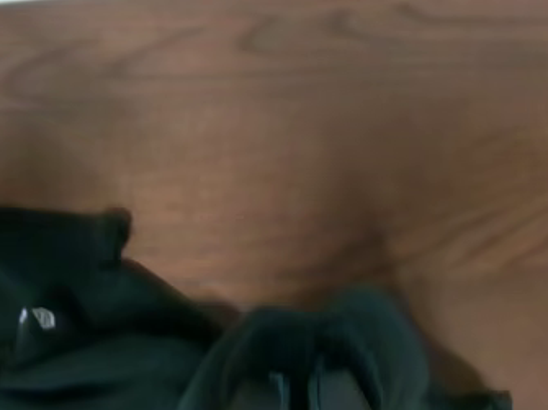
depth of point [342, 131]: 49.2cm.
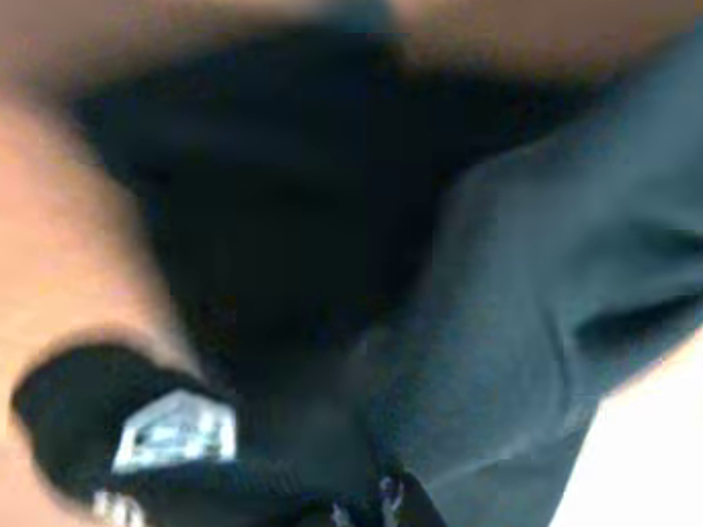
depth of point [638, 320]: 30.1cm.
